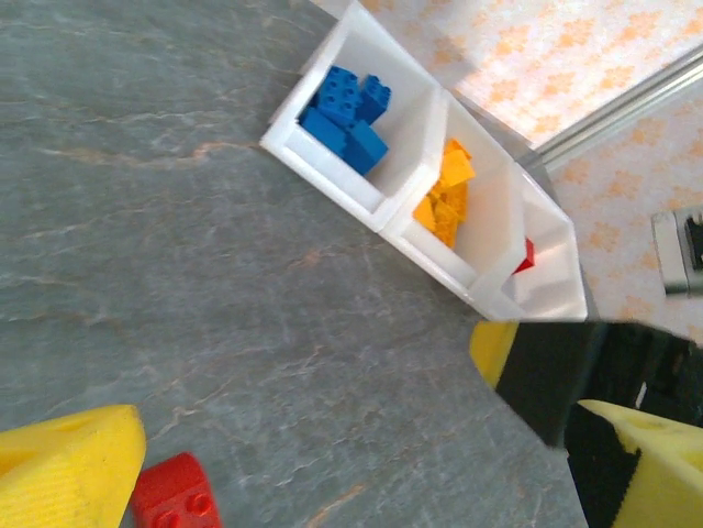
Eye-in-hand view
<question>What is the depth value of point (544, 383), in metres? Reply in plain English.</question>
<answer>Point (544, 383) has a depth from the camera of 0.188 metres.</answer>
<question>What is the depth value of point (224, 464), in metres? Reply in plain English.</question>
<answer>Point (224, 464) has a depth from the camera of 0.240 metres.</answer>
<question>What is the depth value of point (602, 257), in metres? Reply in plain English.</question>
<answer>Point (602, 257) has a depth from the camera of 0.746 metres.</answer>
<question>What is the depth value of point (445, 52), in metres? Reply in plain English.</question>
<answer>Point (445, 52) has a depth from the camera of 0.632 metres.</answer>
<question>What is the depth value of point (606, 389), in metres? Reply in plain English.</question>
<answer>Point (606, 389) has a depth from the camera of 0.180 metres.</answer>
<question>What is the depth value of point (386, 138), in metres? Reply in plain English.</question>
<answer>Point (386, 138) has a depth from the camera of 0.448 metres.</answer>
